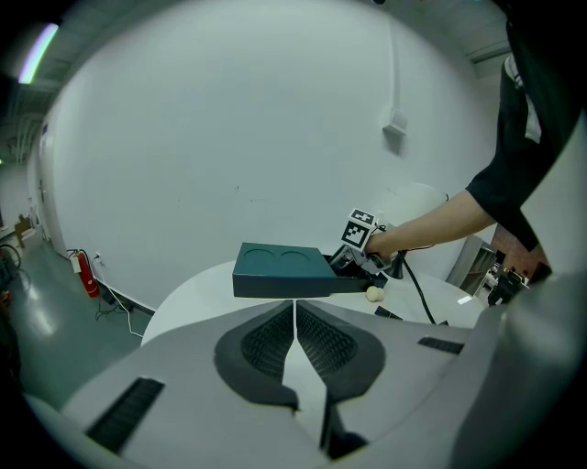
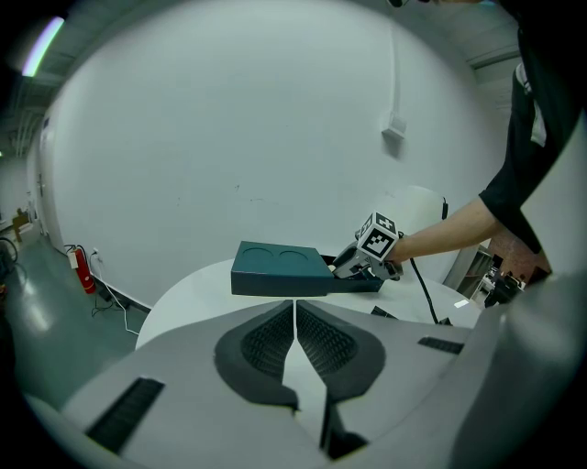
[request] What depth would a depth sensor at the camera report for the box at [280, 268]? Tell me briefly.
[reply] Roughly 12.7 in.
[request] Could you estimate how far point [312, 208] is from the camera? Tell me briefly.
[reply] 19.7 in or so.
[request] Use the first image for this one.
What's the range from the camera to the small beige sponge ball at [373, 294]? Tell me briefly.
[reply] Roughly 13.4 in.
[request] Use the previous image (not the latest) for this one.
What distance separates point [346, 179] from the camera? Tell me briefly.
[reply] Roughly 18.2 in from the viewpoint.
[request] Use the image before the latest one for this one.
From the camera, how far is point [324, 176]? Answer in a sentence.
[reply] Point [324, 176] sits about 17.9 in away.
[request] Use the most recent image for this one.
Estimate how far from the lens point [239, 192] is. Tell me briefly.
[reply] Close to 18.2 in.
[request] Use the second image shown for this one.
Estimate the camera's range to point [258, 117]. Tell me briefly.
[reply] 14.7 in or so.
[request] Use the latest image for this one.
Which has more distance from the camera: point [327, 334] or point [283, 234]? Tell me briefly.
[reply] Probably point [283, 234].
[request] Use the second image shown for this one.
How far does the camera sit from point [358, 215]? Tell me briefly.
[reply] Depth: 20.5 in.
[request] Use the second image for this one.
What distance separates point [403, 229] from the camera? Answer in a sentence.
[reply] I'd say 15.5 in.
